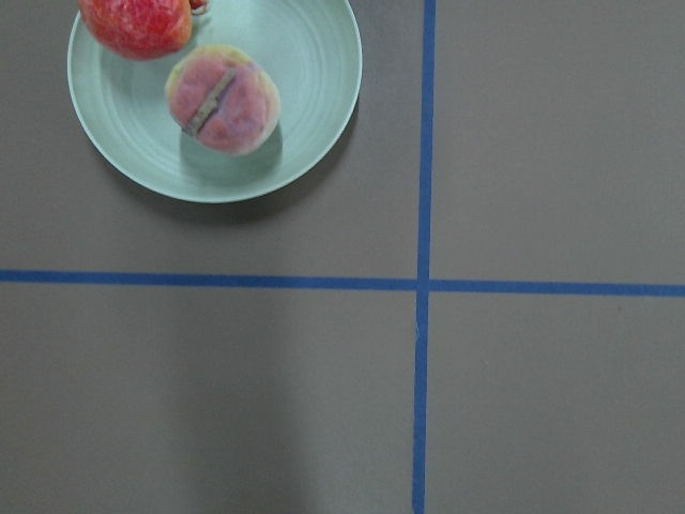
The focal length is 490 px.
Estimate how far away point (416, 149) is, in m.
0.424
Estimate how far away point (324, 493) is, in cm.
40.4
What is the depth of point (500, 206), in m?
0.424
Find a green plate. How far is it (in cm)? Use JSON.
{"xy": [305, 42], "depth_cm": 41.9}
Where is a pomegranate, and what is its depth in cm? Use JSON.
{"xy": [139, 29], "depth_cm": 35.7}
